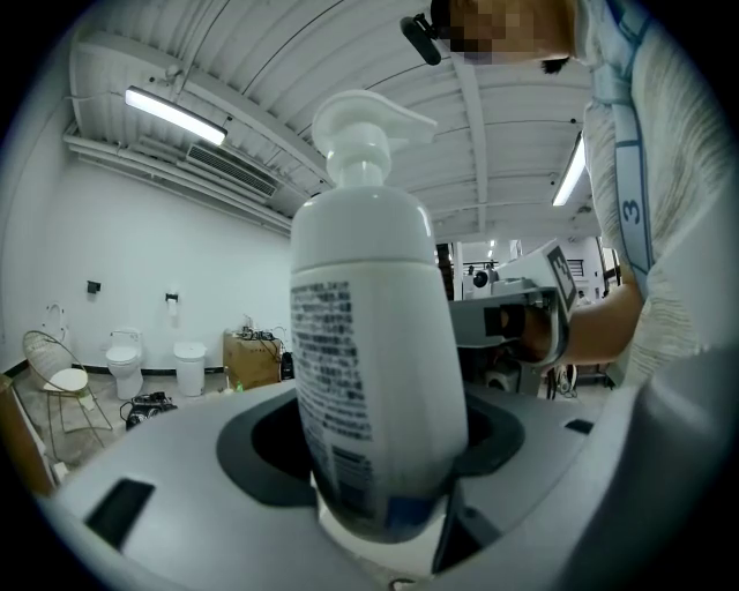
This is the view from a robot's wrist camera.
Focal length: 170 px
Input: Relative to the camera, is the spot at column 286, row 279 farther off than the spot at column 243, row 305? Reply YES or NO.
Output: YES
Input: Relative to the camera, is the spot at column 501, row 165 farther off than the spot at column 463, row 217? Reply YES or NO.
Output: NO
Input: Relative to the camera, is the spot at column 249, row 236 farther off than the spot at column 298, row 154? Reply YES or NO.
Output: YES
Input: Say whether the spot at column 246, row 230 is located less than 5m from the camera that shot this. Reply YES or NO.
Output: YES
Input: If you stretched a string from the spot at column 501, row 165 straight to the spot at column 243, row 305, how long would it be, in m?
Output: 4.10m
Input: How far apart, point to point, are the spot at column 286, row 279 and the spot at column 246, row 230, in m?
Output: 1.15m
